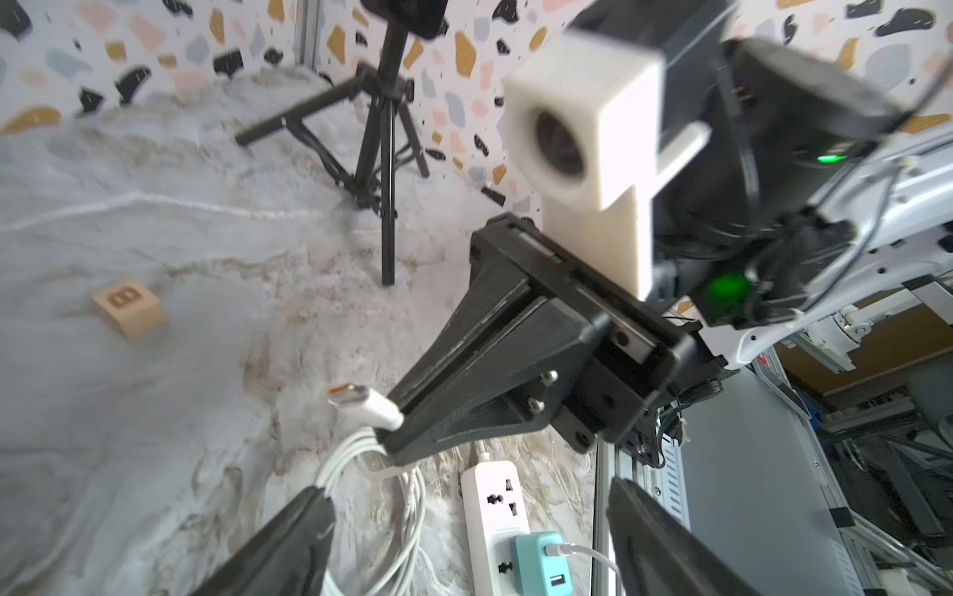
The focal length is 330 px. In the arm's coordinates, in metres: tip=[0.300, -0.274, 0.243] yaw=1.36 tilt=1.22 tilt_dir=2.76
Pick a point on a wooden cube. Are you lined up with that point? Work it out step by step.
Wooden cube: pixel (127, 305)
Spot straight below the gripper: (339, 575)
Offset right in the picture: about -0.205 m
Offset up in the picture: about 0.152 m
Picture right, in the arm's axes = (cos(yaw), sin(yaw)) = (cos(1.36), sin(1.36)) = (0.209, 0.978)
Picture up, in the arm's axes = (-sin(yaw), cos(yaw)) = (-0.978, 0.209)
Move = offset right * picture right + offset up * picture up = -0.205 * (0.209, 0.978) + 0.152 * (-0.978, 0.209) = (-0.192, -0.169) m
New position = tip + move = (0.300, -0.274) + (-0.192, -0.169) = (0.108, -0.443) m
Distance to move = sqrt((-0.192)^2 + (-0.169)^2) = 0.256 m
Lined up (within 0.02 m)? 0.256 >= 0.02, so no
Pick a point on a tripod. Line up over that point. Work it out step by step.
Tripod: pixel (382, 81)
Spot straight below the gripper: (339, 575)
Offset right in the picture: about -0.080 m, ignoring height (the point only appears right of the landing spot because of the viewpoint)
Offset up in the picture: about 0.401 m
Picture right, in the arm's axes = (cos(yaw), sin(yaw)) = (cos(1.36), sin(1.36)) = (0.209, 0.978)
Picture up, in the arm's axes = (-sin(yaw), cos(yaw)) = (-0.978, 0.209)
Move = offset right * picture right + offset up * picture up = -0.080 * (0.209, 0.978) + 0.401 * (-0.978, 0.209) = (-0.409, 0.006) m
New position = tip + move = (0.300, -0.274) + (-0.409, 0.006) = (-0.109, -0.268) m
Distance to move = sqrt((-0.409)^2 + 0.006^2) = 0.409 m
Lined up before the move (within 0.02 m)? 0.409 >= 0.02, so no
